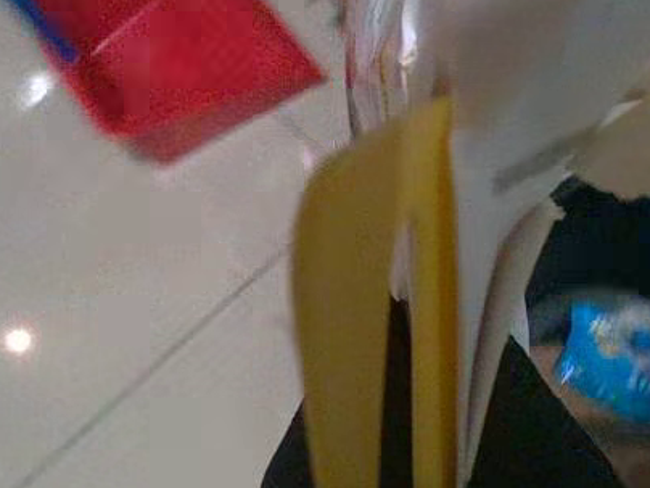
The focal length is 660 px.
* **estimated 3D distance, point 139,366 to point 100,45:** 405mm
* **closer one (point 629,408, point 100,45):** Point 629,408
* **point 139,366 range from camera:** 700mm
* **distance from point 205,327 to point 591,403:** 398mm
